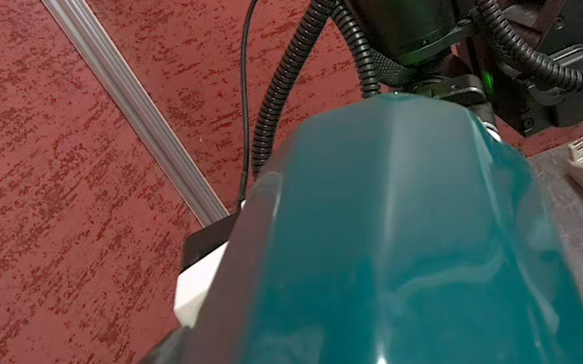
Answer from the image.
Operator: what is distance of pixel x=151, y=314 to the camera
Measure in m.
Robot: The camera is 0.730 m from pixel x=151, y=314.
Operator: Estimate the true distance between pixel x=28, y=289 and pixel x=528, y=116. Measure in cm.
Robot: Around 56.0 cm, point to point.
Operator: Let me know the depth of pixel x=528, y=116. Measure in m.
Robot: Approximately 0.219 m.
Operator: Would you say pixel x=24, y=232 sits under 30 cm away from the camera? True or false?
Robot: false
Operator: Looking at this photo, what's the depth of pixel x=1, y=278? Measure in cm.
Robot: 57.3 cm.
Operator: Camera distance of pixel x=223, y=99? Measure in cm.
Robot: About 76.7 cm from the camera.
